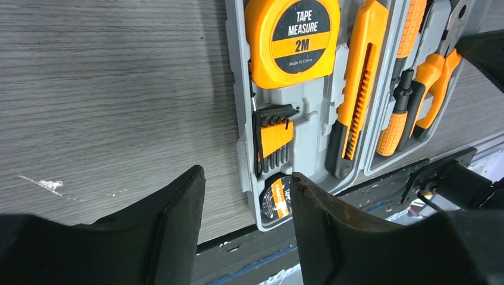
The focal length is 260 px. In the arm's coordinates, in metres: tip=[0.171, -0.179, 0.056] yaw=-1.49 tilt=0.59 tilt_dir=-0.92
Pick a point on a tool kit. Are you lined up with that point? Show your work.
Tool kit: at (331, 78)
Going straight down, the gripper lands at: (215, 138)
Gap right in the picture ≈ 0.084 m
Gap up in the picture ≈ 0.036 m
Picture right, in the arm's axes = (cos(yaw), sin(yaw)) = (cos(-1.49), sin(-1.49)) = (0.081, -0.997)
Picture up, in the arm's axes = (-sin(yaw), cos(yaw)) = (0.997, 0.081)
Move = gap right × picture right + gap up × picture up = 0.084 × (0.081, -0.997) + 0.036 × (0.997, 0.081) = (0.043, -0.081) m
Goal = tip + move = (0.171, -0.179) + (0.043, -0.081) = (0.214, -0.260) m
Distance to move = √(0.043² + (-0.081)²) = 0.092 m
Lined up (within 0.02 m)? 0.092 ≥ 0.02, so no
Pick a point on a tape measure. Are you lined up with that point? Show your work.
Tape measure: at (291, 26)
Going straight down, the gripper lands at: (215, 138)
Gap right in the picture ≈ 0.037 m
Gap up in the picture ≈ 0.075 m
Picture right, in the arm's axes = (cos(yaw), sin(yaw)) = (cos(-1.49), sin(-1.49)) = (0.081, -0.997)
Picture up, in the arm's axes = (-sin(yaw), cos(yaw)) = (0.997, 0.081)
Move = gap right × picture right + gap up × picture up = 0.037 × (0.081, -0.997) + 0.075 × (0.997, 0.081) = (0.078, -0.031) m
Goal = tip + move = (0.171, -0.179) + (0.078, -0.031) = (0.249, -0.210) m
Distance to move = √(0.078² + (-0.031)²) = 0.084 m
Lined up (within 0.02 m)? 0.084 ≥ 0.02, so no
